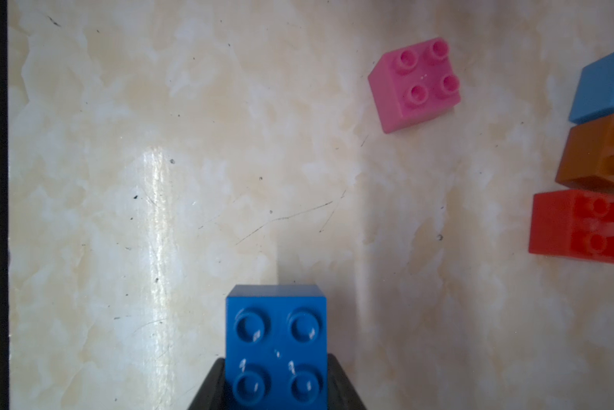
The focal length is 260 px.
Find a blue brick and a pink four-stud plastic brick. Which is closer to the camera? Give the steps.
Blue brick: at (276, 317), depth ~ 8.3 cm
Pink four-stud plastic brick: at (413, 81), depth ~ 12.5 cm
Compare the depths: 8.3 < 12.5
Closer: blue brick
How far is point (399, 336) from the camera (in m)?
0.141
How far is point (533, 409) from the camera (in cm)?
14.3
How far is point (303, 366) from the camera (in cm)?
8.1
